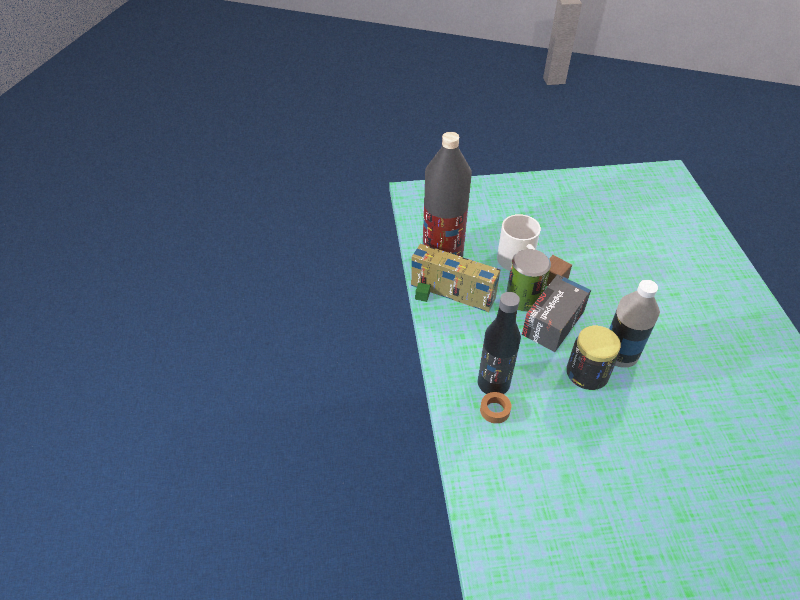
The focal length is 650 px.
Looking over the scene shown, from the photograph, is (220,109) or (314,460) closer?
(314,460)

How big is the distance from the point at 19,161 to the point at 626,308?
283.3 centimetres

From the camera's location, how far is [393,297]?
7.764 feet

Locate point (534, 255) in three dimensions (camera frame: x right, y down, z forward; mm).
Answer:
(260, -86, 1248)

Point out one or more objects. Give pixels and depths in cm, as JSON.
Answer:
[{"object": "mug", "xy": [519, 231], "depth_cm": 138.6}, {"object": "box", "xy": [555, 312], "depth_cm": 121.0}]

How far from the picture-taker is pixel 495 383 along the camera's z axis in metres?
1.136

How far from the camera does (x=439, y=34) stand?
145.72 inches

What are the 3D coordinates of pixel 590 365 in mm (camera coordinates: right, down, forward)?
(329, 113, 1118)

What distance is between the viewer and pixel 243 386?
210.9cm

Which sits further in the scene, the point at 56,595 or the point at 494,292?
the point at 56,595

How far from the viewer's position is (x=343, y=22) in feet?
12.462

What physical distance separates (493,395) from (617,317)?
0.851ft

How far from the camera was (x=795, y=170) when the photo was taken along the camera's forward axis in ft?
9.405

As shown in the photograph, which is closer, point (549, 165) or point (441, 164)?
point (441, 164)

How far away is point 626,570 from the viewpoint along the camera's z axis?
96.3 cm

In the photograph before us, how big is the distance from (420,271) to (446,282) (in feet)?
0.188

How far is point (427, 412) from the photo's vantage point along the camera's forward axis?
204.4 centimetres

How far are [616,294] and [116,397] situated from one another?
1.585 m
